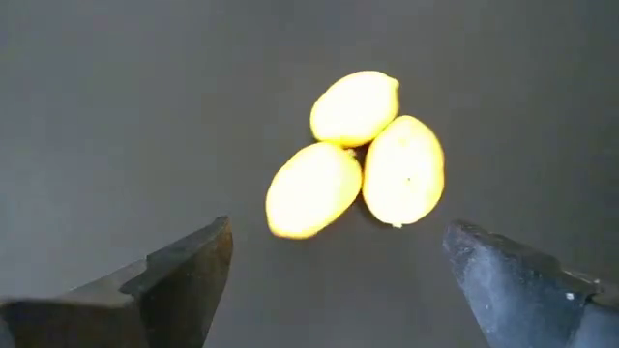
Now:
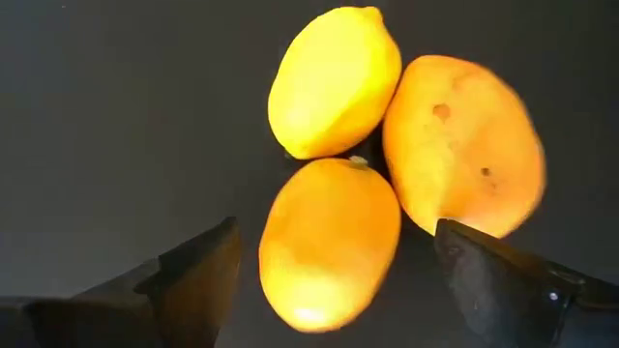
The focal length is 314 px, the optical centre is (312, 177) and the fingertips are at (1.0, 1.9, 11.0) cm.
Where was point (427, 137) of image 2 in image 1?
[390, 155]
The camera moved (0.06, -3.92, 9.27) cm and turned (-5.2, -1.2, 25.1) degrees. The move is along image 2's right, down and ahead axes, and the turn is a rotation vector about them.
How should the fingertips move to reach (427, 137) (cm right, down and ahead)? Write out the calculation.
In image 1: (390, 155)
Lens distortion: small
Corrected for the turn = (390, 155) rotated by (5.2, 1.2, -25.1) degrees = (375, 94)
Disparity in x = 375 − 427 = -52 px
Pixels from centre = 375 − 312 = 63 px
Depth = (focal length × move right − pixels from centre × move ahead) / disparity = (314 × 0.06 − 63 × 9.27) / (-52) = (18.84 − 584.01) / (-52) = -565.17 / (-52) = 10.9 cm
Right of the camera = (x − centre x) × depth / focal length = (427 − 312) × 10.9 / 314 = 4.0 cm
Down from the camera = (y − centre y) × depth / focal length = (137 − 177) × 10.9 / 314 = -1.4 cm
From the fingertips = (right, down, depth) − fingertips = (4.0, -1.4, 10.9) − (1.0, 1.9, 11.0) = (3.0, -3.3, -0.1) cm
Is that point where the fingertips would close? no
